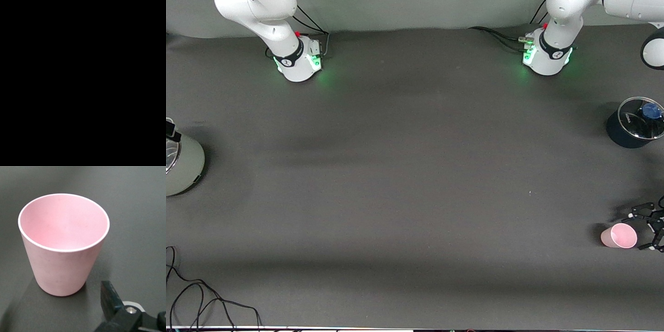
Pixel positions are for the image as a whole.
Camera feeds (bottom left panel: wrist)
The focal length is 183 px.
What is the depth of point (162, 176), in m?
0.42
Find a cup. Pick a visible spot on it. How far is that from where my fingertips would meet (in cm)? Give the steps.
Where the fingertips would meet: pixel (48, 293), depth ≈ 16.4 cm
Cup: pixel (63, 243), depth ≈ 21.0 cm
Forward = object depth - fingertip depth = 21.0 - 16.4 = 4.6 cm
Right of the fingertips ≈ 1.4 cm
Down from the fingertips ≈ -4.0 cm
Distance = √(forward² + right² + down²) = √(4.6² + 1.4² + (-4.0)²) = 6.3 cm
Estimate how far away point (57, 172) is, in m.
0.42
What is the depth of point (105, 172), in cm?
42.3
